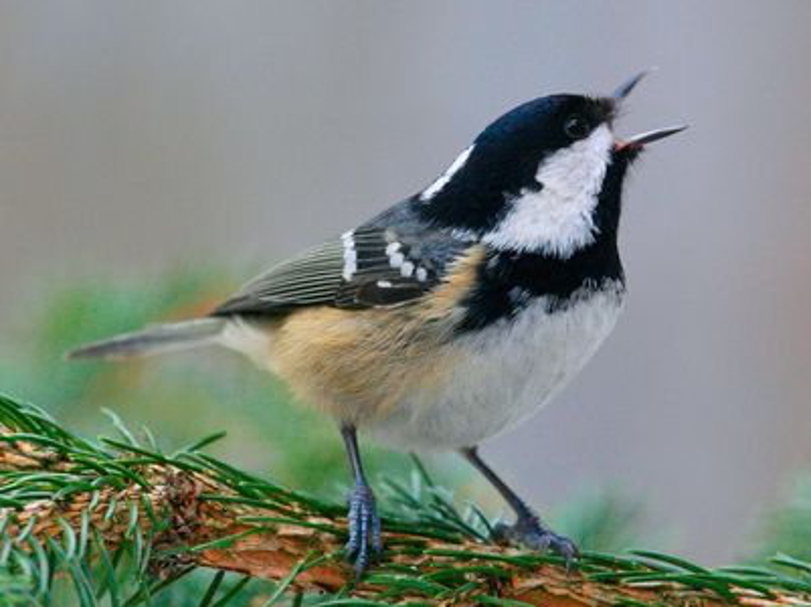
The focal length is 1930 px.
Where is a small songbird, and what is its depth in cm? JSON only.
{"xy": [445, 300], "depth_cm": 30.5}
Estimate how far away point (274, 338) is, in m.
0.339
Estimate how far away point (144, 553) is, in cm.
23.3
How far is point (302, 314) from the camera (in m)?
0.333
